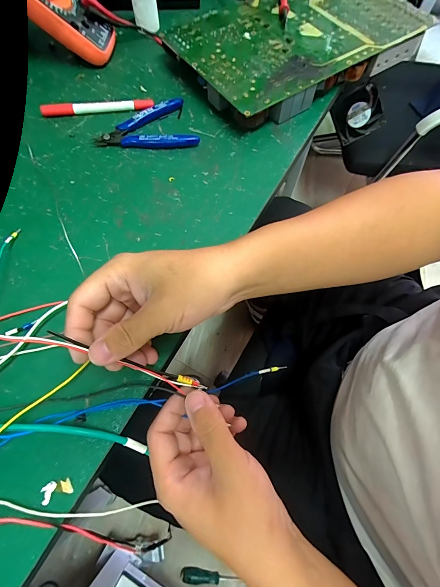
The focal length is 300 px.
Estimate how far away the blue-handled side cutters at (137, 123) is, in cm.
36.6
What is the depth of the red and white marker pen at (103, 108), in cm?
37.3
